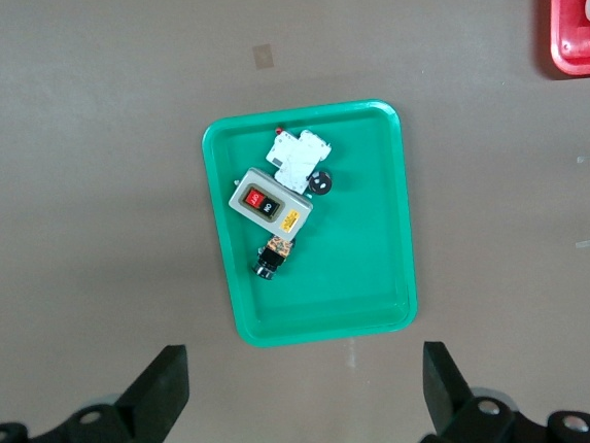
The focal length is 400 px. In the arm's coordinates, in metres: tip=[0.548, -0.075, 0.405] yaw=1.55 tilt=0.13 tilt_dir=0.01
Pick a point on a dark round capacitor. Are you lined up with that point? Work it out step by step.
Dark round capacitor: pixel (319, 180)
Going straight down, the gripper lands at: (323, 188)
Gap right in the picture ≈ -0.005 m
Gap up in the picture ≈ 0.011 m
Picture right, in the arm's axes = (cos(yaw), sin(yaw)) = (cos(1.55), sin(1.55)) = (0.021, 1.000)
Picture up, in the arm's axes = (-sin(yaw), cos(yaw)) = (-1.000, 0.021)
Move = gap right × picture right + gap up × picture up = -0.005 × (0.021, 1.000) + 0.011 × (-1.000, 0.021) = (-0.011, -0.005) m
Target = tip + move = (0.548, -0.075) + (-0.011, -0.005) = (0.537, -0.080) m
Distance to move = √((-0.011)² + (-0.005)²) = 0.012 m
Lined up (within 0.02 m)? 0.012 < 0.02, so yes
